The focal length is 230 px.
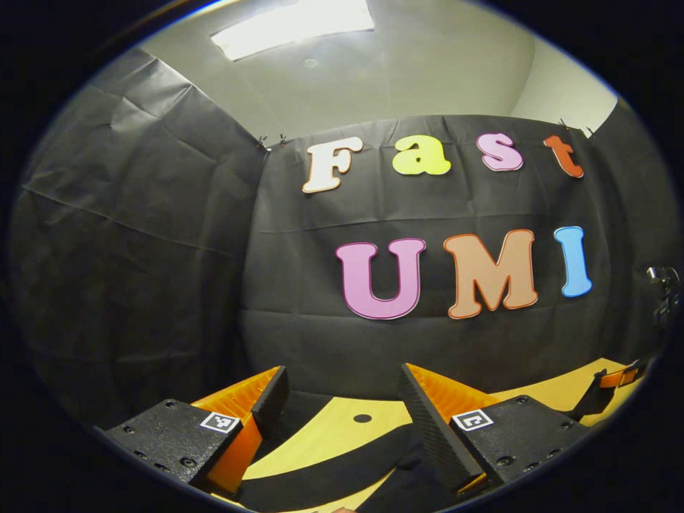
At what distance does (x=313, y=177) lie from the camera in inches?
36.91

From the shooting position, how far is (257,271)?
0.886m

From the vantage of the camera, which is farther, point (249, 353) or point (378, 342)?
point (249, 353)

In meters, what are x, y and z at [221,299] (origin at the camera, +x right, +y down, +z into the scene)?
(-0.448, 0.180, 0.737)

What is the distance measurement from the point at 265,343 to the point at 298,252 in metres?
0.428

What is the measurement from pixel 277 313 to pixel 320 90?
2143 millimetres

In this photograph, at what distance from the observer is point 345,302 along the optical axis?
0.730 metres

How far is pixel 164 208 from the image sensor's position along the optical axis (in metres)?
0.511

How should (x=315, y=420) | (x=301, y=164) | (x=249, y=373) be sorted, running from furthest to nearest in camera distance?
1. (x=301, y=164)
2. (x=249, y=373)
3. (x=315, y=420)

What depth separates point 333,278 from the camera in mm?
769

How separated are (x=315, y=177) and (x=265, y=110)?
1.708 meters

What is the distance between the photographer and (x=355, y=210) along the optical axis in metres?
0.815

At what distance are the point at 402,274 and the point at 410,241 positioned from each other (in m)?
0.123

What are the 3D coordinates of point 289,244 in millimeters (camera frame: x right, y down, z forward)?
(-207, -53, 874)

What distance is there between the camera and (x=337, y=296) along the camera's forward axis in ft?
2.445

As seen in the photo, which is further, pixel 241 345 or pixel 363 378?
pixel 241 345

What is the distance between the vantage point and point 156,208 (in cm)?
47.9

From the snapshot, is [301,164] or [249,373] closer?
[249,373]

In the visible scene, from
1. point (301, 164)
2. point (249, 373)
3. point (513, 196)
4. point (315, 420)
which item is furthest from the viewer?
point (301, 164)

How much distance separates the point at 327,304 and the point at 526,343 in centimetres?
71.2

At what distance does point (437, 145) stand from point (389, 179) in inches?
11.15

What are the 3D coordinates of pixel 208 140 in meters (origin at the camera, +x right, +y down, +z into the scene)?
(-0.522, -0.518, 0.654)

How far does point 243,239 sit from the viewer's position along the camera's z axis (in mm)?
901
